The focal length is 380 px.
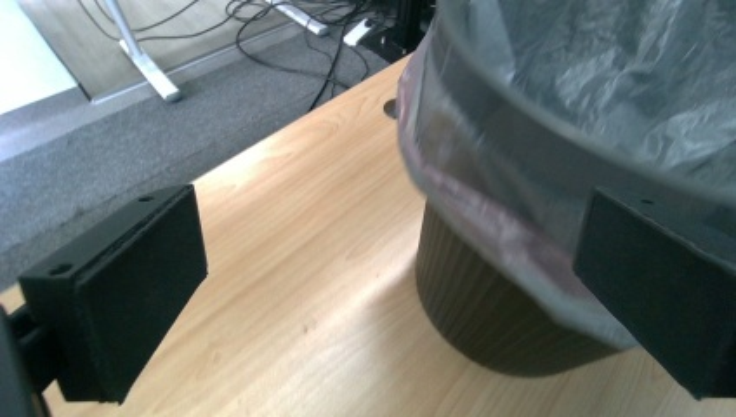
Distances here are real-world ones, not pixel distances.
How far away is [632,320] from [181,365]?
0.36 meters

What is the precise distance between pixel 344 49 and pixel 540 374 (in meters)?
1.68

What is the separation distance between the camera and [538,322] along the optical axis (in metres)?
0.22

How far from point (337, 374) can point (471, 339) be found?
0.404ft

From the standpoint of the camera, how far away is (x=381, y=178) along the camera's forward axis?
47.7 cm

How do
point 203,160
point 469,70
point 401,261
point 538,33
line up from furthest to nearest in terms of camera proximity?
point 203,160
point 401,261
point 538,33
point 469,70

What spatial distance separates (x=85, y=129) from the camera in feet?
4.52

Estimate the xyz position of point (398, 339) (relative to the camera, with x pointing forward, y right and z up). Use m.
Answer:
(0.358, 0.031, -0.126)

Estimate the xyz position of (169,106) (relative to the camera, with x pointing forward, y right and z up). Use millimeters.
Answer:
(1465, -772, 395)

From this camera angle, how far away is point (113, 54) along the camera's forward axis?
5.403 ft

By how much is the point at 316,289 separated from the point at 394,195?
0.15m

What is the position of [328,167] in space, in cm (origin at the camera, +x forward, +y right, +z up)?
(48.5, -4.8, 5.2)

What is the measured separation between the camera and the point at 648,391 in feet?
1.11

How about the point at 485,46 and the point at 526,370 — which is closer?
the point at 485,46

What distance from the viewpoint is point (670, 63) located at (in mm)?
235

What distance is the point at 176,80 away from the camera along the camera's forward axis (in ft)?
5.12

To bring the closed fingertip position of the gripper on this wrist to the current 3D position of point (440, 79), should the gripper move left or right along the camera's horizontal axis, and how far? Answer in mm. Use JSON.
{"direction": "right", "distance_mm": 23}

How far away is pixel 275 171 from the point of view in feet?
1.57

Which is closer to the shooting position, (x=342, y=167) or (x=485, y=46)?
(x=485, y=46)

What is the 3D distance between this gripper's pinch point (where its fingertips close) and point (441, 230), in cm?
15.2

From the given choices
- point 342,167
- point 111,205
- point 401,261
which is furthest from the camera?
point 111,205

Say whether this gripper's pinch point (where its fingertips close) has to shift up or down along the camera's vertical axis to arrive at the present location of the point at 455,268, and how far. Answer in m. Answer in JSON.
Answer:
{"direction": "down", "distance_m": 0.035}

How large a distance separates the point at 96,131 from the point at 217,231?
1301 millimetres

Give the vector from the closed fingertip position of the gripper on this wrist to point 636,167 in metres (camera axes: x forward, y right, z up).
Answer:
(0.013, 0.080, 0.020)

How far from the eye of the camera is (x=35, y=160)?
1.28 metres

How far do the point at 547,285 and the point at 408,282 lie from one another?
0.23 m

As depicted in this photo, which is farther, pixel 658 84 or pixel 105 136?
pixel 105 136
